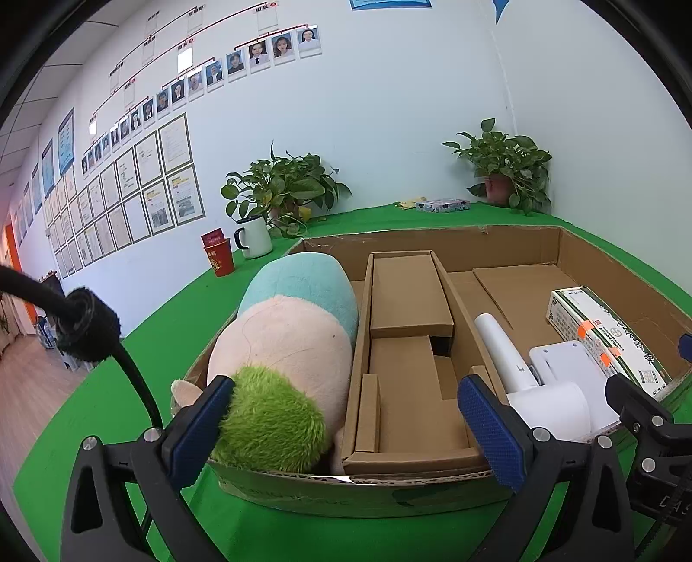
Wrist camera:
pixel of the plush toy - (x=290, y=342)
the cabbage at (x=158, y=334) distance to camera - no cabbage in this image
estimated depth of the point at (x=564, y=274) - 33 centimeters
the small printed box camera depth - 90 centimeters
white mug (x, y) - (x=255, y=236)
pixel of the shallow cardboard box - (x=433, y=242)
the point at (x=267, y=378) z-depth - 11 centimeters
